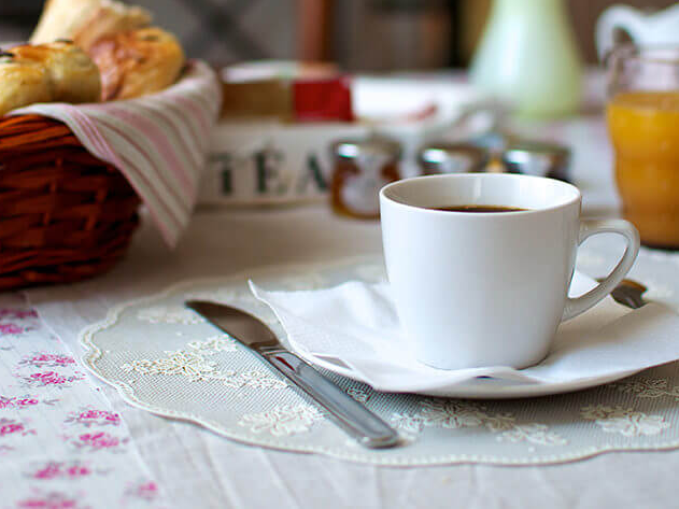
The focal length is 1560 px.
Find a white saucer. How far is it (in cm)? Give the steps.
Pixel: (479, 384)
Edge pixels: (292, 349), (637, 371)
Apparent size = √((637 - 292)² + (371 - 349)²) = 346 px
True size ≈ 14.2 cm
Depth = focal length · true size / apparent size = 1560 · 14.2 / 346 = 64.0 cm
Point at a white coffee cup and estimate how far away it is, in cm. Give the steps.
Pixel: (487, 265)
Edge pixels: (388, 269), (636, 256)
Apparent size = √((636 - 388)² + (269 - 256)²) = 248 px
True size ≈ 10.5 cm
Depth = focal length · true size / apparent size = 1560 · 10.5 / 248 = 66.0 cm
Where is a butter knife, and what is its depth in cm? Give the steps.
Pixel: (298, 373)
Edge pixels: (188, 300), (393, 444)
Apparent size = √((393 - 188)² + (444 - 300)²) = 251 px
True size ≈ 10.8 cm
Depth = focal length · true size / apparent size = 1560 · 10.8 / 251 = 67.1 cm
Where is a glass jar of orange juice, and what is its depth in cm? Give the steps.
Pixel: (678, 140)
Edge pixels: (678, 47), (678, 248)
Apparent size = 248 - 47 = 201 px
True size ≈ 11.5 cm
Depth = focal length · true size / apparent size = 1560 · 11.5 / 201 = 89.3 cm
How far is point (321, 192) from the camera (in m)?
1.026
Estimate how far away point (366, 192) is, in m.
0.968
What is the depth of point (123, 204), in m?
0.846
